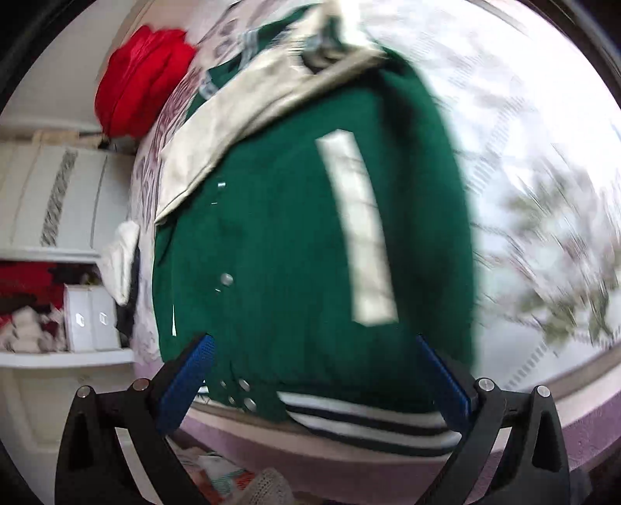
**Question:** Depth to the spot at (x=453, y=152), please.
**Answer:** 130 millimeters.

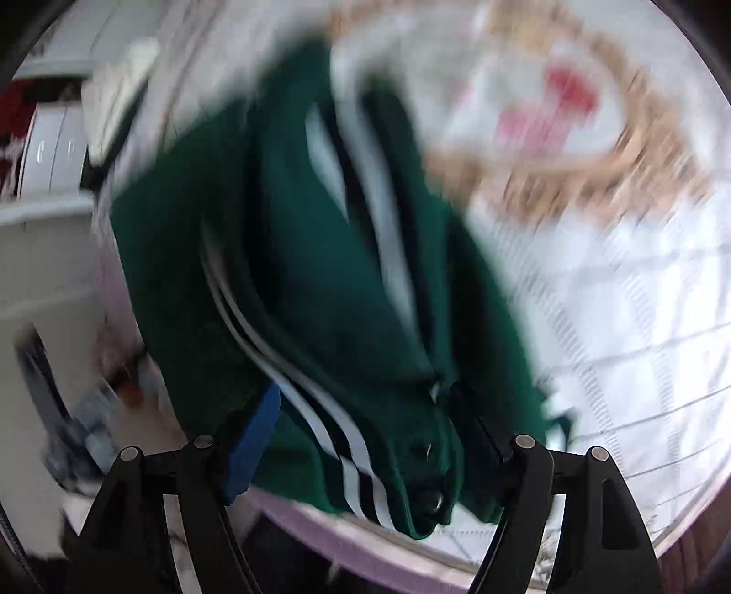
**Question:** Depth to the spot at (x=149, y=470), please.
**Answer:** 51 millimeters.

